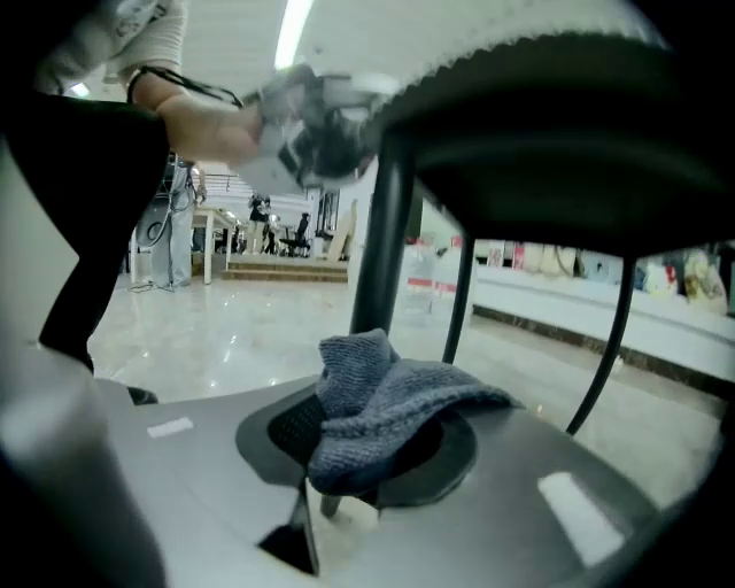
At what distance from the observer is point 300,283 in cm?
208.0

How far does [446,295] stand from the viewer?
1.02 m

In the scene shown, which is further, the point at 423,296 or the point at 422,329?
the point at 423,296

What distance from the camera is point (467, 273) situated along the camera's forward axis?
13.66 inches

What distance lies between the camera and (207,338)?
497 millimetres

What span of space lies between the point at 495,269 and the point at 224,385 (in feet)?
5.29

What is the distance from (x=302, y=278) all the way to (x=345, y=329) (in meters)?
1.68

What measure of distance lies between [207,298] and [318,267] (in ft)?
5.67

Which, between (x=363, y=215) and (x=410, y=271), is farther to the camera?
(x=363, y=215)

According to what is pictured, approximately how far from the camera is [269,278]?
203.0 cm

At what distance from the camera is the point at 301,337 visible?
0.66m

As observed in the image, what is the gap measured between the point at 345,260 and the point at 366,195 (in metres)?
1.34

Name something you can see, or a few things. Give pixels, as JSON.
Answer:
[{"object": "grey knitted cloth", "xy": [391, 403]}]

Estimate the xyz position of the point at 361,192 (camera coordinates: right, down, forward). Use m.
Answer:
(-0.071, -1.930, 3.125)

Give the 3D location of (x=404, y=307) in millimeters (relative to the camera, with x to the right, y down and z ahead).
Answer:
(293, 120, 1246)

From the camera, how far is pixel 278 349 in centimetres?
53.9

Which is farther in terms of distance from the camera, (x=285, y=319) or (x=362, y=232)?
(x=362, y=232)

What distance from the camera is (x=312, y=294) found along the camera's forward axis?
150.8 centimetres
